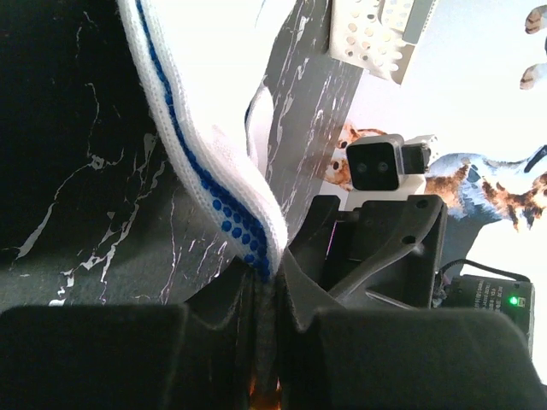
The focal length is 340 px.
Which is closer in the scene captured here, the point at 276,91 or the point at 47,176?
the point at 47,176

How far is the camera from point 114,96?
11.5 cm

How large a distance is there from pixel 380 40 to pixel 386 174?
0.420 ft

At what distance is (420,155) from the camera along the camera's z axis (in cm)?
25.6

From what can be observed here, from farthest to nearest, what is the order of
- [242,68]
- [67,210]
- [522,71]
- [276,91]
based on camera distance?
[522,71] → [276,91] → [242,68] → [67,210]

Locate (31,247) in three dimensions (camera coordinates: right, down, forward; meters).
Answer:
(-0.076, 0.013, 0.107)

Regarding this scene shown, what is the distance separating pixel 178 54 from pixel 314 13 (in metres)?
0.210

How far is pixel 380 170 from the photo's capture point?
0.267 meters

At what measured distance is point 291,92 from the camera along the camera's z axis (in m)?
0.287

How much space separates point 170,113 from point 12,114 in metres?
0.040

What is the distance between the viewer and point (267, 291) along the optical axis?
0.109 metres

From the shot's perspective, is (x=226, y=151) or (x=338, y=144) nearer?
(x=226, y=151)

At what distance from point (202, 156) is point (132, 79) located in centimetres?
4.6

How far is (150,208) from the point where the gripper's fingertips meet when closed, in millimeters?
59

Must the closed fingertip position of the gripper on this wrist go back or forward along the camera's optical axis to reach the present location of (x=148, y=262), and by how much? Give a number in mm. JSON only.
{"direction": "forward", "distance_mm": 28}

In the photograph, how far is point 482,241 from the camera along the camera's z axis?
0.662m

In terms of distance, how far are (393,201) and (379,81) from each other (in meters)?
0.535

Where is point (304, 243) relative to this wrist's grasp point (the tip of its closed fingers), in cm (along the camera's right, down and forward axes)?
(2.7, 0.6, 8.2)

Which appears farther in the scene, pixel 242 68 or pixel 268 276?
pixel 242 68

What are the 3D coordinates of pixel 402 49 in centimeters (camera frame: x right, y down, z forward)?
(11.9, -13.8, 29.0)

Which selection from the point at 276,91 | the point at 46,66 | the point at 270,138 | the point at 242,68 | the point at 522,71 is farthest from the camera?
the point at 522,71

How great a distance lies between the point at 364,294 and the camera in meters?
0.169

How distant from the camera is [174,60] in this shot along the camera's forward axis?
0.097m

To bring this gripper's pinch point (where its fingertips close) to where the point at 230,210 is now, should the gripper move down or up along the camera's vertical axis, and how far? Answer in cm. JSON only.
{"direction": "up", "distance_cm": 1.8}

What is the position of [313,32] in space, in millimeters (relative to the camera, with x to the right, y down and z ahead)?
(39, -150, 284)

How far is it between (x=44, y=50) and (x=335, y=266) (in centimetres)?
21.1

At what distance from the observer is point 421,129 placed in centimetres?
67.5
